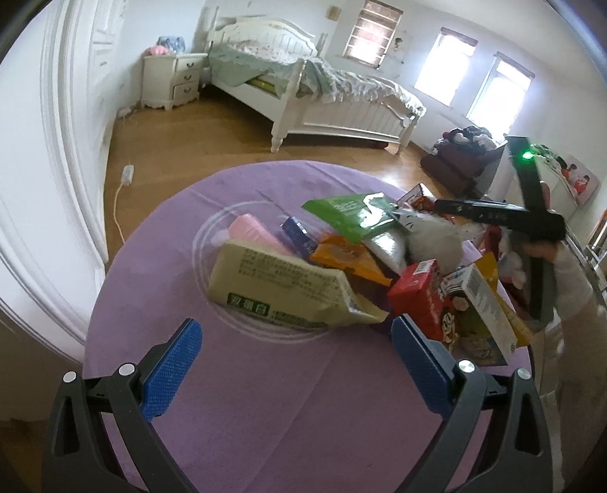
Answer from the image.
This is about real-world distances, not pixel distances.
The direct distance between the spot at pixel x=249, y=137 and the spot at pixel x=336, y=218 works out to 1.797 m.
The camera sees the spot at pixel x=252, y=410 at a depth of 0.119 m.
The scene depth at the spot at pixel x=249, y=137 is 1.716 m.
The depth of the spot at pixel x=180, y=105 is 1.951 m.
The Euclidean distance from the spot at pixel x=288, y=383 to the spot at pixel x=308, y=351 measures 0.029 m.
